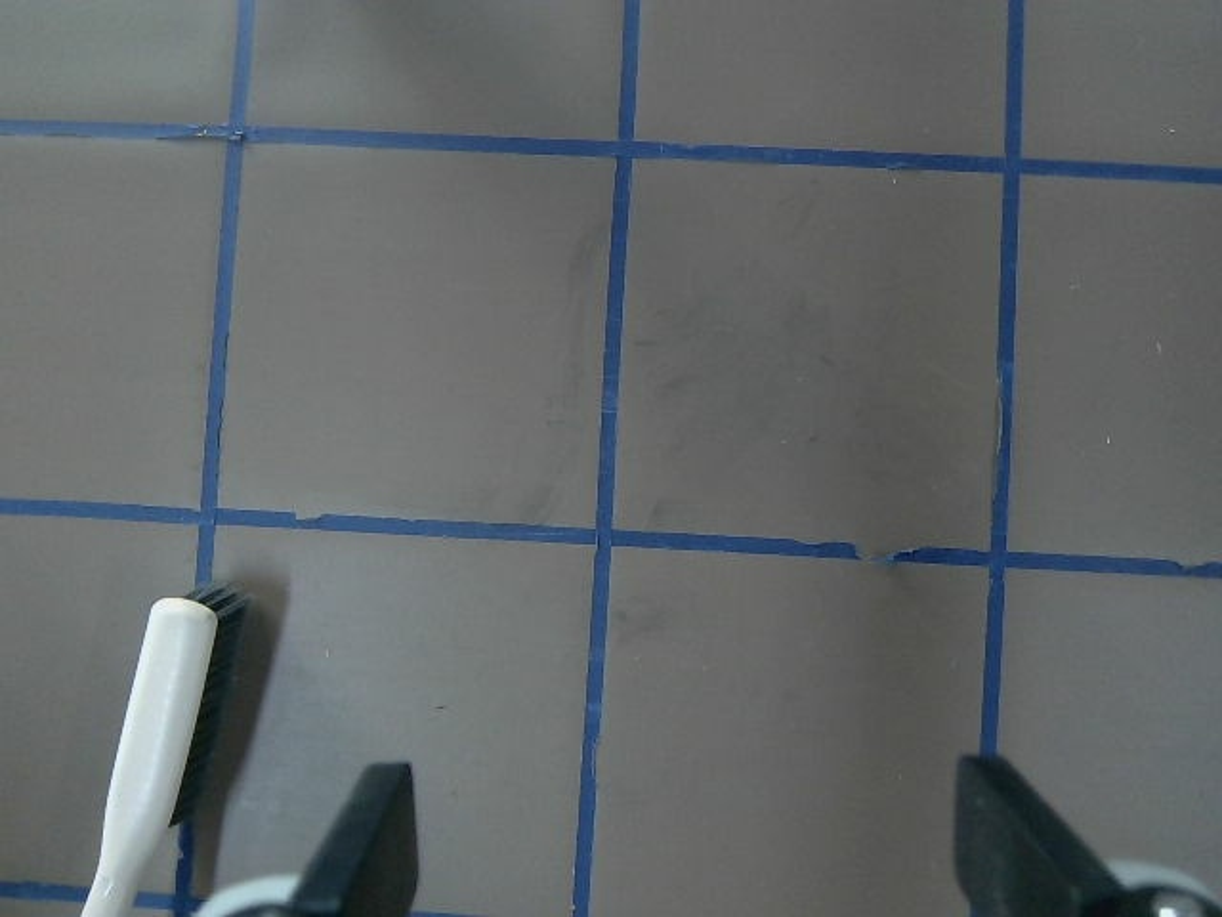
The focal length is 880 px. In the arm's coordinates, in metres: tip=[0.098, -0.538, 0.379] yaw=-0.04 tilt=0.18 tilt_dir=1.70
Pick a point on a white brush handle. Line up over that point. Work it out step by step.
White brush handle: pixel (176, 650)
Going straight down, the gripper lands at: (657, 604)
Gap right in the picture ≈ -0.265 m
Gap up in the picture ≈ -0.017 m
Picture right, in the arm's axes = (cos(yaw), sin(yaw)) = (cos(-0.04), sin(-0.04)) = (0.999, -0.040)
Picture up, in the arm's axes = (-sin(yaw), cos(yaw)) = (0.040, 0.999)
Move = gap right × picture right + gap up × picture up = -0.265 × (0.999, -0.040) + (-0.017) × (0.040, 0.999) = (-0.265, -0.006) m
Goal = tip + move = (0.098, -0.538) + (-0.265, -0.006) = (-0.167, -0.544) m
Distance to move = √((-0.265)² + (-0.006)²) = 0.265 m
Already lined up (within 0.02 m)? 0.265 ≥ 0.02, so no
